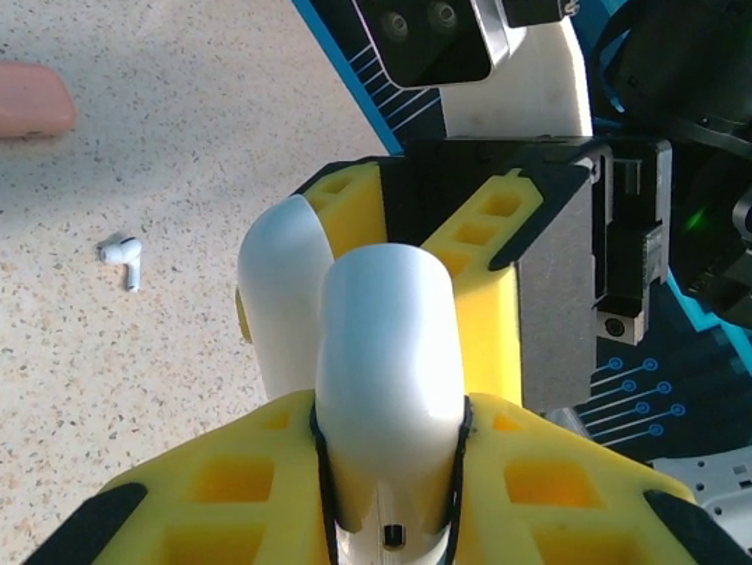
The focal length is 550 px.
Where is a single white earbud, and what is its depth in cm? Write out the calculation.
Location: (123, 260)
Edge pixels: (105, 262), (141, 264)
Size in the image = √((141 − 105)² + (264 − 262)²) = 36 px
Actual size ≈ 2.0 cm
Depth = focal length × actual size ÷ size in the image = 550 × 2.0 ÷ 36 = 30.6 cm
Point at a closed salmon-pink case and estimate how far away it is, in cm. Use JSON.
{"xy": [9, 100], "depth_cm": 29.2}
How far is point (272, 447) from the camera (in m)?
0.07
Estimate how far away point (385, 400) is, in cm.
6.7
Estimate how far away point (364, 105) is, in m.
0.72
